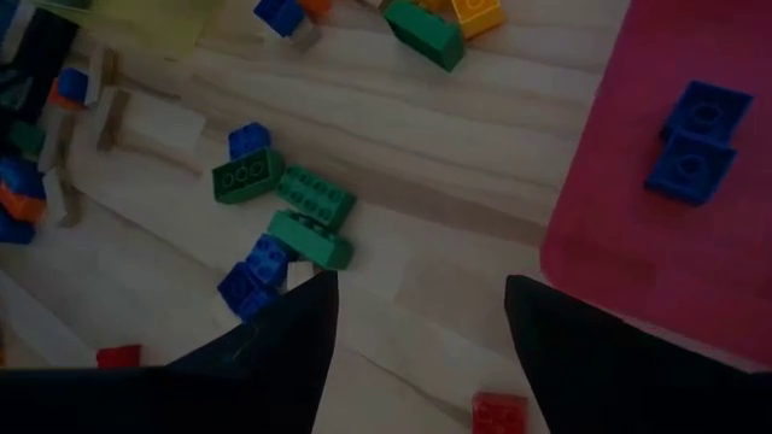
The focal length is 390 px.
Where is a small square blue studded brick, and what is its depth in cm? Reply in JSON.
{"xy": [692, 166], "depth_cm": 22.9}
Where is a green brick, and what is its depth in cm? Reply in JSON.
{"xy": [322, 246], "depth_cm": 29.5}
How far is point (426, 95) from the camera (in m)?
0.32
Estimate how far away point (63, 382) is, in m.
0.04
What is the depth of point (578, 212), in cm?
26.3
